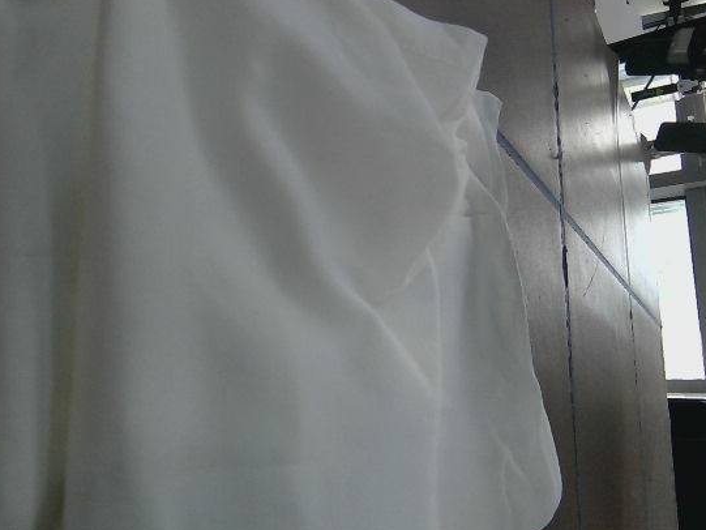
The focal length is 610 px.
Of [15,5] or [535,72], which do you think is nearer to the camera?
[15,5]

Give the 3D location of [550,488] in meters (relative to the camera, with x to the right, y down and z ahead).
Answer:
(0.123, 0.140, 0.380)

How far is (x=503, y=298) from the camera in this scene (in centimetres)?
37.4

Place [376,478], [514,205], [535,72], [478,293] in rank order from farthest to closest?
[535,72] → [514,205] → [478,293] → [376,478]

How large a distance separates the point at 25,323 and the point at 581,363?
52.1cm

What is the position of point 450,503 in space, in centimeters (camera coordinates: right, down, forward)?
(4.6, 11.3, 28.9)

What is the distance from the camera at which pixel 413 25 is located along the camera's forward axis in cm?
29.4

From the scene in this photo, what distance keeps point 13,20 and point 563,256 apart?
1.614 feet

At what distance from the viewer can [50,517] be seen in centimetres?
12.7

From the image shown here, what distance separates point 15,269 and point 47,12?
0.06 metres

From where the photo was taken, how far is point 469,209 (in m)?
0.34

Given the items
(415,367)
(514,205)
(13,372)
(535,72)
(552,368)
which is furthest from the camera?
(535,72)

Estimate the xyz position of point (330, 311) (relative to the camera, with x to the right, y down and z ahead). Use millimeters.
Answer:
(-8, 17, 217)

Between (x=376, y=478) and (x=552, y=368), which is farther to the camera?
(x=552, y=368)

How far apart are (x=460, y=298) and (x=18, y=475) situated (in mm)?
236

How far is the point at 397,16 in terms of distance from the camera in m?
0.28

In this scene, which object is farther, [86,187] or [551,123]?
[551,123]

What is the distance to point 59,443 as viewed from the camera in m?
0.13

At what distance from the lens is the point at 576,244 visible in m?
0.59

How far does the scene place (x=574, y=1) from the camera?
71.8 cm

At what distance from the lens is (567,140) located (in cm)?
60.3

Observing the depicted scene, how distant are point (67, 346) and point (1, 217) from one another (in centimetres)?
3.0
